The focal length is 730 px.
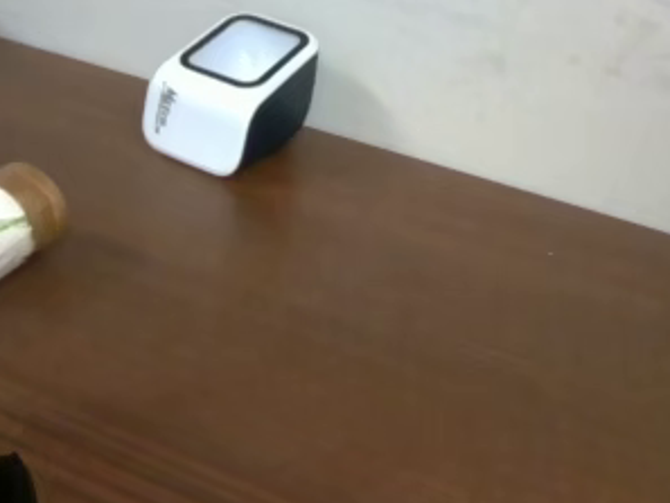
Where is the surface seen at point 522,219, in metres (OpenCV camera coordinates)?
(0.146, -0.025, 0.562)

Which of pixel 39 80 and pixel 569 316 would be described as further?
pixel 39 80

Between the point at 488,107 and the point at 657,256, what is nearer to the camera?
the point at 657,256

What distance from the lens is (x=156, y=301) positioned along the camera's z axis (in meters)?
0.404

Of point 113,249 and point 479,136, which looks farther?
point 479,136

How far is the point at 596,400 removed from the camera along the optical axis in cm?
38.8

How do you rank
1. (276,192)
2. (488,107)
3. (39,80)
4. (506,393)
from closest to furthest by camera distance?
(506,393) < (276,192) < (488,107) < (39,80)

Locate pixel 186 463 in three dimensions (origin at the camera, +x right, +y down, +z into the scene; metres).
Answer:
(-0.061, 0.088, 0.311)

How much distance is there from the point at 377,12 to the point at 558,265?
0.814 feet

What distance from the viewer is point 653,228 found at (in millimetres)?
584

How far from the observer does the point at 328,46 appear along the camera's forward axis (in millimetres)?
612

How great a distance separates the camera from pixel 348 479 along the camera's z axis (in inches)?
12.48

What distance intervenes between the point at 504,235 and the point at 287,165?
0.572ft

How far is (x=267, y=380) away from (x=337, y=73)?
336mm

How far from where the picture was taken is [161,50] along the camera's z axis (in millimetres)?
666

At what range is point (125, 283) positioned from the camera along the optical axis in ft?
1.358

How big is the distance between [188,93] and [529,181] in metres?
0.285

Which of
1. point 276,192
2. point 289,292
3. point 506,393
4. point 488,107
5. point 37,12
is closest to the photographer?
point 506,393

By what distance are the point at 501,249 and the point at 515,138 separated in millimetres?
123

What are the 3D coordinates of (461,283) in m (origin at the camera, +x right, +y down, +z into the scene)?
(0.082, 0.020, 0.470)

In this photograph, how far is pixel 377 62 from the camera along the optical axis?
1.981 ft

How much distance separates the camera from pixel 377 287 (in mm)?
449

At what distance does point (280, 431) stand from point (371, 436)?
0.137 feet
